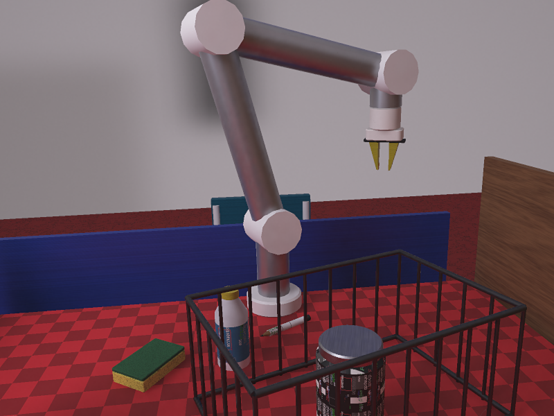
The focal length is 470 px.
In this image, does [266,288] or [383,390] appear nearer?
[383,390]

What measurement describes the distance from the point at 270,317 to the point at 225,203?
3.451 ft

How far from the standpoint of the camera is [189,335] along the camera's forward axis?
70.2 cm

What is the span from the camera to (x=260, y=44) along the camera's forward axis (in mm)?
864

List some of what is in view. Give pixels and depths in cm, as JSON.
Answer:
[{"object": "jar", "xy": [352, 378], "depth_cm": 57.1}, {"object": "marker", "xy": [286, 326], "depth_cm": 93.3}, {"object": "sponge", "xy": [148, 365], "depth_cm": 78.7}, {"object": "bottle", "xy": [234, 328], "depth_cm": 79.0}]

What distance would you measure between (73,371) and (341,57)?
0.761 meters

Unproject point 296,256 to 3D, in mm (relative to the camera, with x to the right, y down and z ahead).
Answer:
(52, 126, 1237)

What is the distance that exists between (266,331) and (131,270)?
0.456 m

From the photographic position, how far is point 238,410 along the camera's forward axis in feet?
1.720

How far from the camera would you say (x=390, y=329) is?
927mm

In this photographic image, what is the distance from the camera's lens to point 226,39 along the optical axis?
32.37 inches

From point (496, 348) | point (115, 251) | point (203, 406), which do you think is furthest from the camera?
point (115, 251)

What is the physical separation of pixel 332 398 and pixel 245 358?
259mm

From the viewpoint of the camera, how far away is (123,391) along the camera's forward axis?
764mm

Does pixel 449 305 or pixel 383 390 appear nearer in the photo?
pixel 383 390

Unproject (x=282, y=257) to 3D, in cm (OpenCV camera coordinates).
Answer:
(1.2, 10.3, 98.5)

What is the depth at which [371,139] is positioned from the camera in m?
1.054

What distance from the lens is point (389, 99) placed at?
3.296 feet
